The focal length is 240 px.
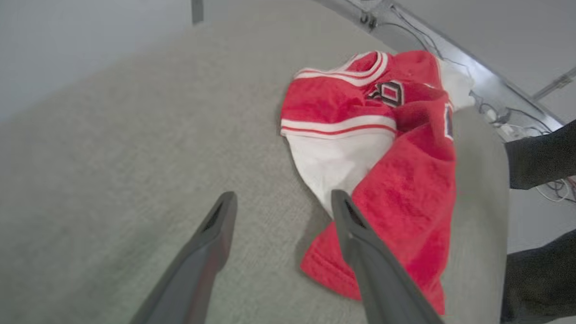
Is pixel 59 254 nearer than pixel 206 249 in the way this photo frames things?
No

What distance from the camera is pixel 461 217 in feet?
0.91

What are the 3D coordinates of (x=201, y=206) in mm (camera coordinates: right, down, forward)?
(-78, 40, 213)

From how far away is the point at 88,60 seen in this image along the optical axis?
1.005 feet

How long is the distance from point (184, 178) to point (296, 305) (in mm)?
143

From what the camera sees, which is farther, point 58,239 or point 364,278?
point 58,239

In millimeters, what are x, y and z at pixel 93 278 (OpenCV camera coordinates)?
(-141, 84, 168)

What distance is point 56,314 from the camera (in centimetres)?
15.0

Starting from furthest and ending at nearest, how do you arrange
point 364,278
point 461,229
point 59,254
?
point 461,229 > point 59,254 > point 364,278

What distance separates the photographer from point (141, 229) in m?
0.19

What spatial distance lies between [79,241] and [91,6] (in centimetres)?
28.0

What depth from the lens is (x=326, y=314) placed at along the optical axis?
7.21 inches

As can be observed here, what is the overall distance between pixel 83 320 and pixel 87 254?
0.153ft

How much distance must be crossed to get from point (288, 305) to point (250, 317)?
0.03 m

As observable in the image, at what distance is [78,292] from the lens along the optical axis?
0.527 feet

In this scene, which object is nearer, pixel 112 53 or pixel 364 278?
pixel 364 278

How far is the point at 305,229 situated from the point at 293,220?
0.01 meters

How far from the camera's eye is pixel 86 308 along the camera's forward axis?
6.13 inches

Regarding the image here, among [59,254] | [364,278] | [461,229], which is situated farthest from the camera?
[461,229]

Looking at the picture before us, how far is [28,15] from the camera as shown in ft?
0.76

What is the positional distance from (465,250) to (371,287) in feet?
0.84

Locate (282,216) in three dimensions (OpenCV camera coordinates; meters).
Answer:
(-0.006, 0.051, 0.224)

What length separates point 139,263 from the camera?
178 mm
